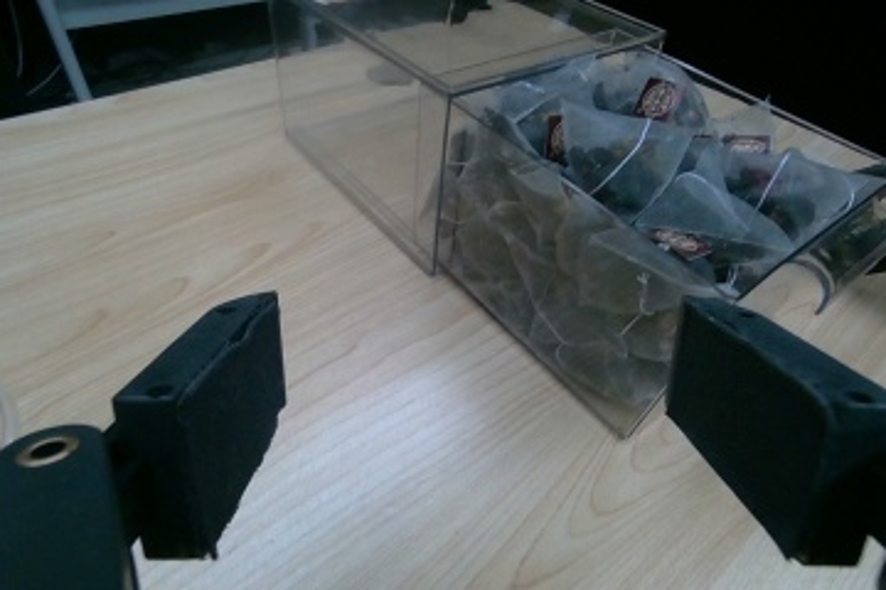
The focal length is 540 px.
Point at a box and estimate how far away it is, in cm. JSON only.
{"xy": [577, 178], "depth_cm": 22.1}
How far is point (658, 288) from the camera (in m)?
0.191
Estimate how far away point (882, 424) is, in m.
0.061
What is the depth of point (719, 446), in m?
0.083
